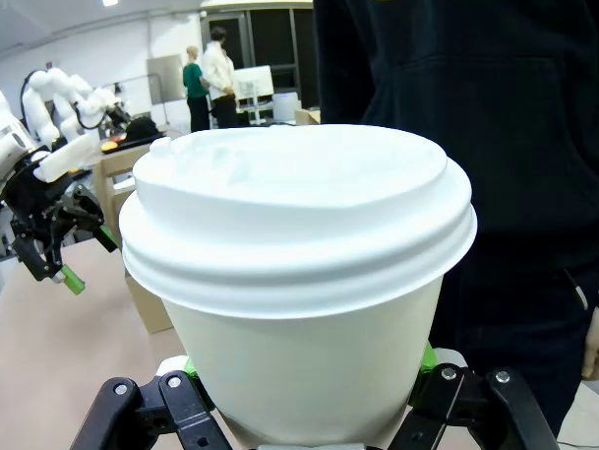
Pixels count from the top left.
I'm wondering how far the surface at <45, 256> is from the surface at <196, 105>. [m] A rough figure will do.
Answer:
4.3m
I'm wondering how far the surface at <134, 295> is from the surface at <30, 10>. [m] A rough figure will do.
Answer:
4.8m
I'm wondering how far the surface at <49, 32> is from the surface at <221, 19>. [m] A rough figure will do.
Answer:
3.0m
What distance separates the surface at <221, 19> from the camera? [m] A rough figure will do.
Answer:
5.5m
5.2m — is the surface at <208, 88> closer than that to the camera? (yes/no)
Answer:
yes
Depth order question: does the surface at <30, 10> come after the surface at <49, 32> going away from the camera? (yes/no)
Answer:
no
